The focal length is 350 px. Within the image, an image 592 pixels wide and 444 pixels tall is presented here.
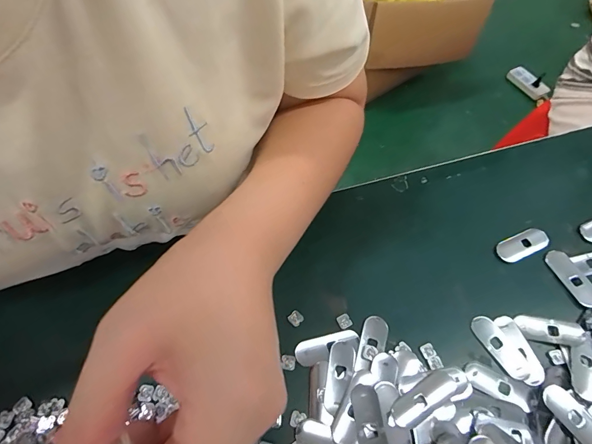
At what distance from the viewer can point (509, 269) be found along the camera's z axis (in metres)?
0.306

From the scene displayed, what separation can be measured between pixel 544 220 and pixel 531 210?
1.4cm

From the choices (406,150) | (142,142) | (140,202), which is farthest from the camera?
(406,150)

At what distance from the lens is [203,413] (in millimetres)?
109

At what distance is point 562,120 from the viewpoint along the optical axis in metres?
0.717

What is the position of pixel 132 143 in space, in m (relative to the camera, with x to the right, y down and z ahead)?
(-0.089, -0.042, 0.190)

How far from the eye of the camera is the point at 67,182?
0.192 m

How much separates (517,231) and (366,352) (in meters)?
0.183

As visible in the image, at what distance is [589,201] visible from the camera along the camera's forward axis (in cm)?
34.4

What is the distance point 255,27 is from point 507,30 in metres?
1.815

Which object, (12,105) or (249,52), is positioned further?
(249,52)

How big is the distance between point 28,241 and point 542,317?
365 millimetres

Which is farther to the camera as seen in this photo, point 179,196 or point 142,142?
point 179,196

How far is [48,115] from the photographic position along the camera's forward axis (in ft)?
0.547

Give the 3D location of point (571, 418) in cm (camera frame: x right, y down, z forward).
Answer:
(18.6, 13.3, 24.4)

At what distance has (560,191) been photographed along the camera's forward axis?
351 millimetres

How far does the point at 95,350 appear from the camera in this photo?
4.88 inches

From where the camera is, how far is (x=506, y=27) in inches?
61.47

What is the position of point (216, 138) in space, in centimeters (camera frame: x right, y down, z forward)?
(-4.8, -5.1, 21.4)

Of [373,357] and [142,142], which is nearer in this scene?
[142,142]

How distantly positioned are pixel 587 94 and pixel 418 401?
737 millimetres

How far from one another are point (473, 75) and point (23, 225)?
5.020ft

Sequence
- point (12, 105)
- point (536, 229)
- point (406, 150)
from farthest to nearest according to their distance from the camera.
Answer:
point (406, 150) → point (536, 229) → point (12, 105)
